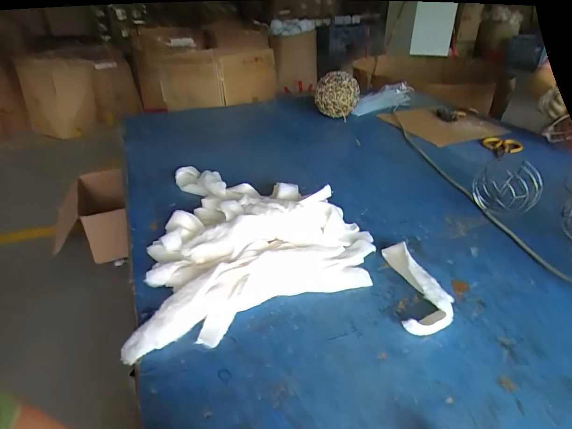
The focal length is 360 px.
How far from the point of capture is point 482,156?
114.0 cm

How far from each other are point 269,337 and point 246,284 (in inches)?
3.31

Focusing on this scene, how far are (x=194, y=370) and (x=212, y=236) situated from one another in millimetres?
215

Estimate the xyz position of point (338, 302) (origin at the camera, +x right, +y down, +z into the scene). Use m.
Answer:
(0.080, 0.133, 0.552)

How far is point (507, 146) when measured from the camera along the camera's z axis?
1151mm

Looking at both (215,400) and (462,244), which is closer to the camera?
(215,400)

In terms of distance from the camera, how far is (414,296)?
1.843 feet

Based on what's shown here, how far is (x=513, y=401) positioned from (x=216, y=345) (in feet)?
1.17

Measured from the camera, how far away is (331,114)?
4.756 ft

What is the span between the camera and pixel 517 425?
39.3 cm

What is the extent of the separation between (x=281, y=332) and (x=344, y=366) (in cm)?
9.5

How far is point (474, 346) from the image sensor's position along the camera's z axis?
18.81 inches

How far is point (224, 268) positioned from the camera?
54.3 cm

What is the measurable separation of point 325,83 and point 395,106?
17.11 inches

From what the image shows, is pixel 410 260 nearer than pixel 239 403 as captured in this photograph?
No

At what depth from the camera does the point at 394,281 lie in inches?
23.26

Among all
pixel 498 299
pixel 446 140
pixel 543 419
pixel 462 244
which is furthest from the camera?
pixel 446 140

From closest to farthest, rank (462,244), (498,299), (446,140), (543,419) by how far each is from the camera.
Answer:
(543,419)
(498,299)
(462,244)
(446,140)

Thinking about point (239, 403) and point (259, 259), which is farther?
point (259, 259)

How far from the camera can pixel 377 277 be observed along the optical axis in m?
0.60

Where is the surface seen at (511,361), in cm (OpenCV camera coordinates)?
(28.5, 18.6, 45.9)

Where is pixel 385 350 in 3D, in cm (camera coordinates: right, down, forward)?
(13.1, 17.9, 47.9)

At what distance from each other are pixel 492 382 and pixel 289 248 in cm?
32.2
